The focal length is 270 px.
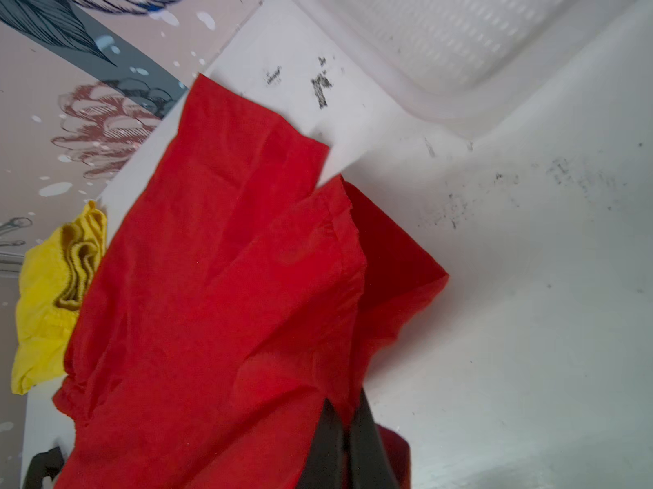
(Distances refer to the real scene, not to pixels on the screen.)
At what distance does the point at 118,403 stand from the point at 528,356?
1.355 feet

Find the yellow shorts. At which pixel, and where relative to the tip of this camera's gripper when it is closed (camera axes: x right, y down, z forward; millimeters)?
(44, 304), offset (-529, 55, 459)

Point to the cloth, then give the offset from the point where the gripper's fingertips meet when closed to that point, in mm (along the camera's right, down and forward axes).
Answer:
[217,296], offset (-122, 3, 212)

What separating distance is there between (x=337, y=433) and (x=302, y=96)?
345 mm

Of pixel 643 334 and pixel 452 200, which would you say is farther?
pixel 452 200

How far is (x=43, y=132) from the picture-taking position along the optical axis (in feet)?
1.755

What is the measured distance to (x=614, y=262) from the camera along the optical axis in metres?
0.160

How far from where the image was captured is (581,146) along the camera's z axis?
7.01 inches

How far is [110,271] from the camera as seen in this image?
46.1 cm

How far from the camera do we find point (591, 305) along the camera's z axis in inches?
6.41

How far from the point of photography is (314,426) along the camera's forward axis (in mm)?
132

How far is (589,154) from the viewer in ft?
0.574

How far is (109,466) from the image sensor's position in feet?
0.993

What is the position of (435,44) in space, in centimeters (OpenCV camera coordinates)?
(10.3, -17.6, 24.8)

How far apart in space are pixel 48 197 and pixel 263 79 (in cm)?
58.6

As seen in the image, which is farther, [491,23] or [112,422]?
[112,422]

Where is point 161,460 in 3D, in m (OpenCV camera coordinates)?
(-0.153, 0.190, 0.272)

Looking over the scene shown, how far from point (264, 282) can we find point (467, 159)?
20.8 centimetres

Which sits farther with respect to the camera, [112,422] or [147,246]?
[147,246]
